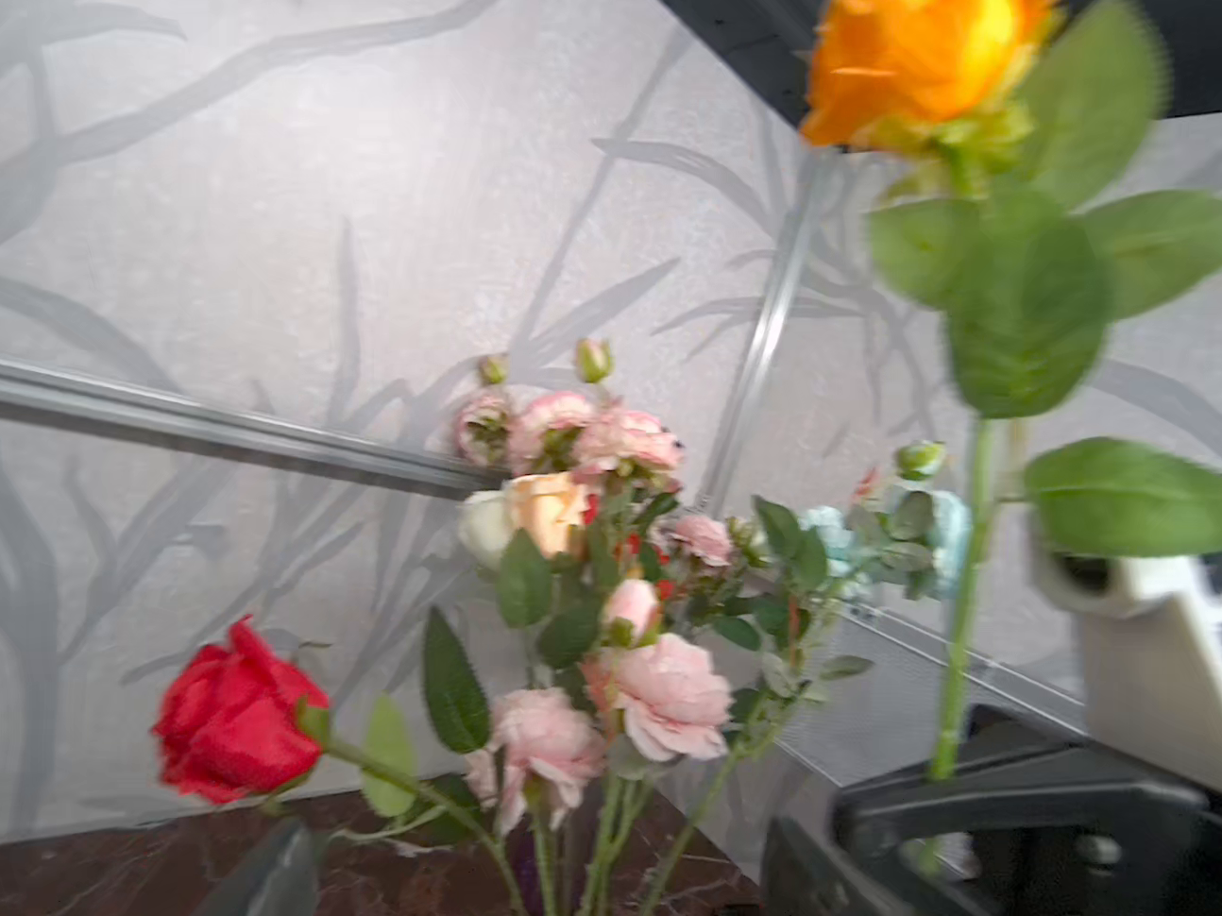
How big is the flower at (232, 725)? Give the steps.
True size ~ 5.3 cm
Edge pixels: (180, 674), (290, 782)
Apparent size = sqrt((290 - 180)**2 + (782 - 674)**2) = 154 px
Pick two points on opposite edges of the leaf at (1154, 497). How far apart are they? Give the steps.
True size ~ 2.8 cm
Edge pixels: (1154, 449), (1154, 555)
Apparent size = 555 - 449 = 106 px
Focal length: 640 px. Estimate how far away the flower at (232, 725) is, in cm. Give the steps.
Depth = focal length * true size / apparent size = 640 * 5.3 / 154 = 22.0 cm
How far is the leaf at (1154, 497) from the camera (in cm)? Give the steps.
Depth = focal length * true size / apparent size = 640 * 2.8 / 106 = 16.9 cm
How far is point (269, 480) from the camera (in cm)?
65.0
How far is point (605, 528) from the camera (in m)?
0.389
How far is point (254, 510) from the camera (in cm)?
64.8
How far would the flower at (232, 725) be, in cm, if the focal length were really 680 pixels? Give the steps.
Depth = focal length * true size / apparent size = 680 * 5.3 / 154 = 23.4 cm
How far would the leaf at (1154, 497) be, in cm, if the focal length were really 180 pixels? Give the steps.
Depth = focal length * true size / apparent size = 180 * 2.8 / 106 = 4.8 cm
